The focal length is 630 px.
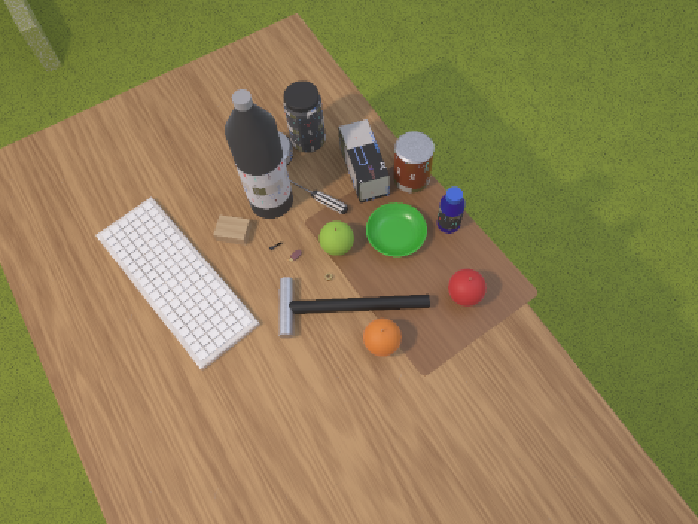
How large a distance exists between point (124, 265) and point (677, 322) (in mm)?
1643

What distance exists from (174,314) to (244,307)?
12.7 cm

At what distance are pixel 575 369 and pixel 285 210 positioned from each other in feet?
2.03

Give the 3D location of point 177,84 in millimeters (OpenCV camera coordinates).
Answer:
(-381, -396, 1411)

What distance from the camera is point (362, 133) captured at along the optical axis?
1241mm

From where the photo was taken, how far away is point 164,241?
4.003ft

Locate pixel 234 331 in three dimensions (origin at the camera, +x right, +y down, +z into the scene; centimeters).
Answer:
(-20.6, 12.4, 113.5)

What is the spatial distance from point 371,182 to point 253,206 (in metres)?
0.23

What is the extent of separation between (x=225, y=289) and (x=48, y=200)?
1.429 feet

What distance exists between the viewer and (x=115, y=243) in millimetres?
1224

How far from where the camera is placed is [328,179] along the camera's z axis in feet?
4.22

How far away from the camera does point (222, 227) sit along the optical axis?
122.0 centimetres

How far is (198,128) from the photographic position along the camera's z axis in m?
1.35

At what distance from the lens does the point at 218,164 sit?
1.31m

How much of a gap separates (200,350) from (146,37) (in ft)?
6.08

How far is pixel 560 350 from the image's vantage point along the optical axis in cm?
111.2

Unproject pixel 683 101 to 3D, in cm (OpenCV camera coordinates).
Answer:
(124.4, -59.5, 230.8)

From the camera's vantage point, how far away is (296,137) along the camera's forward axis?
127.1cm
